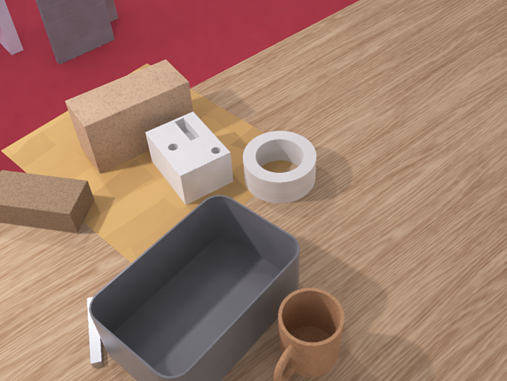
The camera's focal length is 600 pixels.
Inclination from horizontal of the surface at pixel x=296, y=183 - 89 degrees
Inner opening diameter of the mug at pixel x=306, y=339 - 69mm
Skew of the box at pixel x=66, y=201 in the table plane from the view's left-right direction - 11 degrees
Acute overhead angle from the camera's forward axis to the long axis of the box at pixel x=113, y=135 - 58 degrees
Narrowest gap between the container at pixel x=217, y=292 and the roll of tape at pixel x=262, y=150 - 87mm
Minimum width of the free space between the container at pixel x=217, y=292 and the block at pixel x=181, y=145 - 84mm
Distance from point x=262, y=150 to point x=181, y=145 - 131mm
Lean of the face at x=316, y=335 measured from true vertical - 90 degrees
